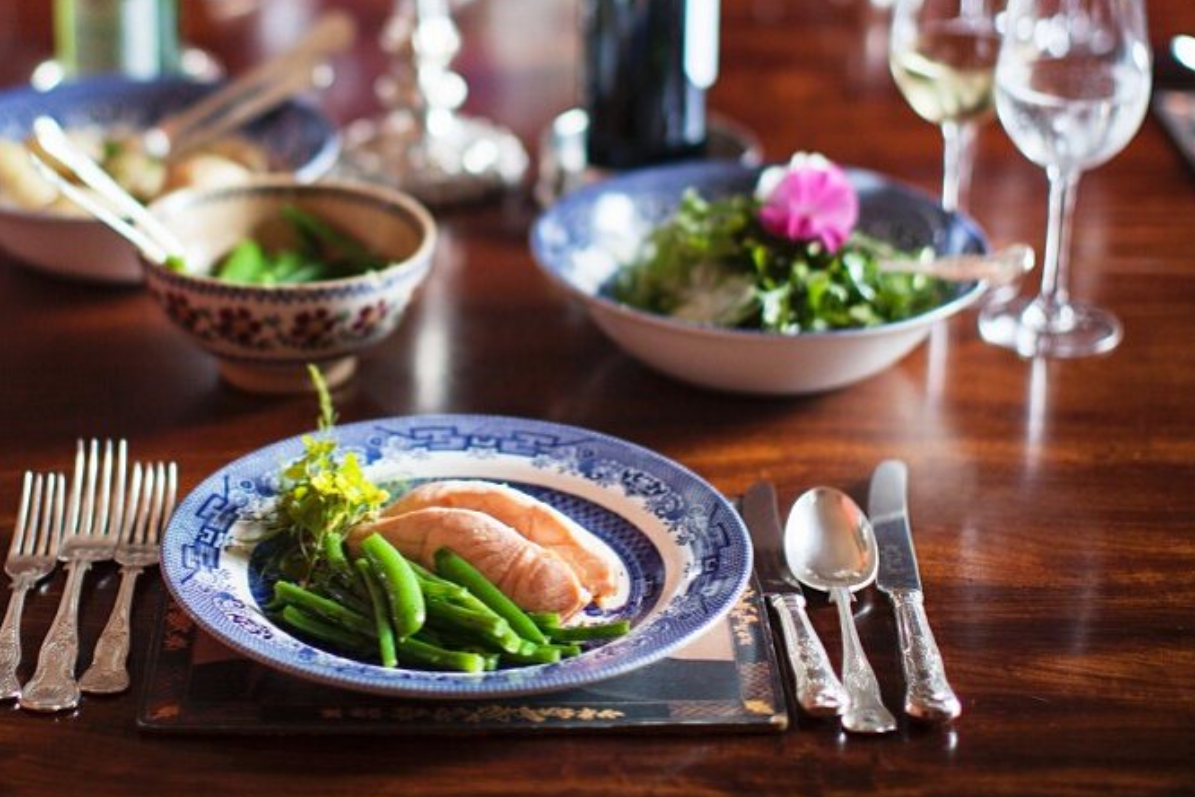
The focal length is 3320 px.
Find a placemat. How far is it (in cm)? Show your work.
Position in the image: (304, 706)
Opposite edges: (139, 693), (777, 688)
Apparent size = √((777 - 139)² + (693 - 688)²) = 638 px
Real size ≈ 28.4 cm
Distance = focal length × real size / apparent size = 3320 × 28.4 / 638 = 147.8 cm
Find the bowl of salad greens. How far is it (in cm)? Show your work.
Position in the image: (756, 271)
Opposite edges: (535, 255), (985, 288)
Apparent size = √((985 - 535)² + (288 - 255)²) = 451 px
Real size ≈ 23.7 cm
Distance = focal length × real size / apparent size = 3320 × 23.7 / 451 = 174.5 cm
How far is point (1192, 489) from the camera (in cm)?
165.4
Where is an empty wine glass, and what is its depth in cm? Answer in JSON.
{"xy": [1068, 119], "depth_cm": 175.5}
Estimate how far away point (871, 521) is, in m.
1.606
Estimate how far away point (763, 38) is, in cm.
229.5
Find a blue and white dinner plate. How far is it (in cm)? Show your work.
Position in the image: (503, 451)
Opposite edges: (165, 551), (747, 539)
Apparent size = √((747 - 165)² + (551 - 539)²) = 582 px
Real size ≈ 27.3 cm
Distance = focal length × real size / apparent size = 3320 × 27.3 / 582 = 155.7 cm
